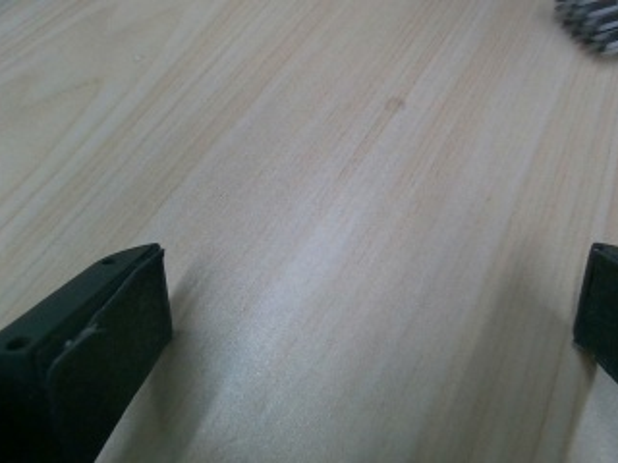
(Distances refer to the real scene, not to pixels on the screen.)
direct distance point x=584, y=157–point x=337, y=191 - 0.07m
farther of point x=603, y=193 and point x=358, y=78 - Point x=358, y=78
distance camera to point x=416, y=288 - 0.10m
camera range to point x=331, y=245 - 0.11m
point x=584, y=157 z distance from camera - 0.12m
